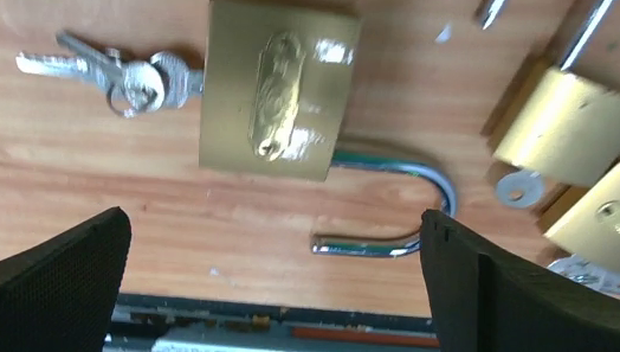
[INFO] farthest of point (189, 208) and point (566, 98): point (189, 208)
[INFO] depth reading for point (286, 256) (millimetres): 240
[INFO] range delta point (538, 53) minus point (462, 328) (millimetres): 77
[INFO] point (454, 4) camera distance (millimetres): 179
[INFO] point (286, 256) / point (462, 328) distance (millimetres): 134
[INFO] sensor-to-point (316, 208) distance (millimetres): 226
